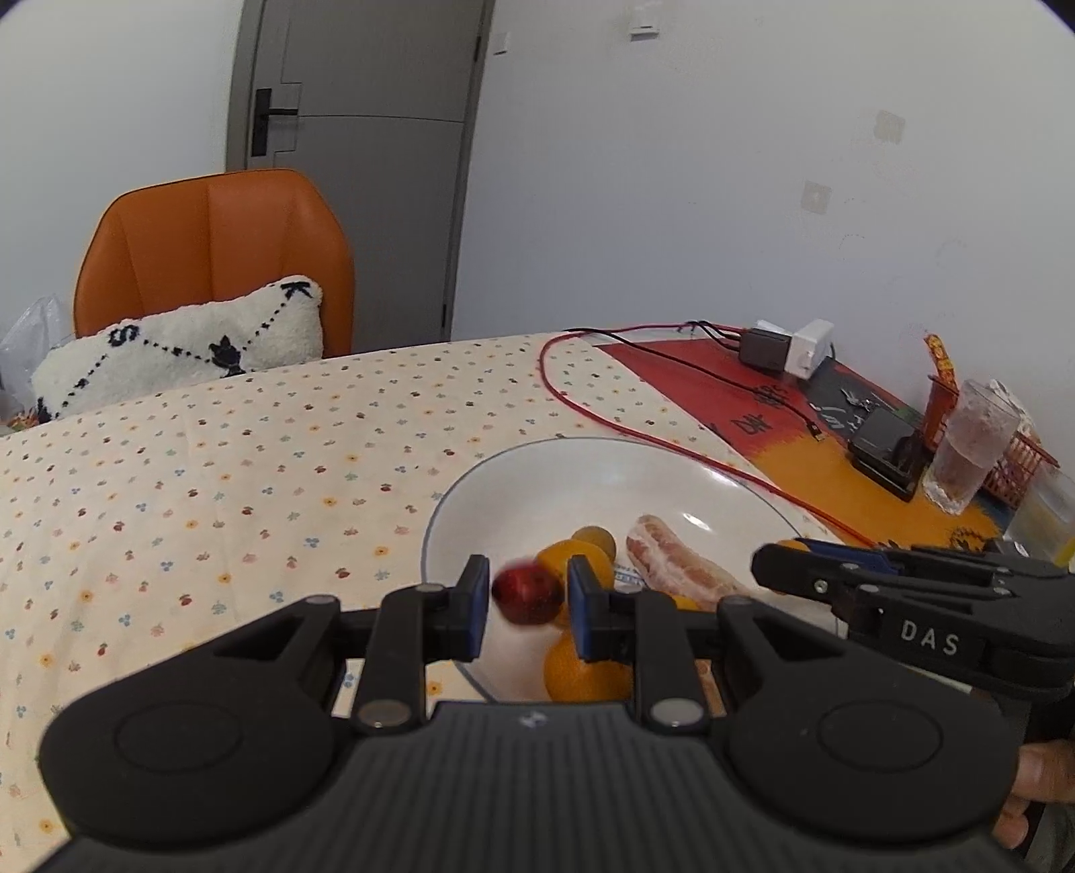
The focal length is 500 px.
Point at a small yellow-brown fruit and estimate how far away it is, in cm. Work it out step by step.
Pixel: (596, 538)
Endpoints: (579, 528), (616, 552)
Apparent size = sqrt((616 - 579)^2 + (552 - 528)^2) = 44 px
Actual size ≈ 2.3 cm
Depth = focal length * actual size / apparent size = 500 * 2.3 / 44 = 26.1 cm
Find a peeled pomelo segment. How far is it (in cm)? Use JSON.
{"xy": [679, 565], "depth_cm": 24.8}
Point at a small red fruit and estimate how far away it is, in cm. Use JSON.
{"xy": [528, 591], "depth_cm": 13.7}
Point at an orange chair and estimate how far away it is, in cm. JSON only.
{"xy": [216, 249], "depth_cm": 66.5}
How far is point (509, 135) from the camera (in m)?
1.422
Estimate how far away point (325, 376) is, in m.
0.413
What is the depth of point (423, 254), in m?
1.816
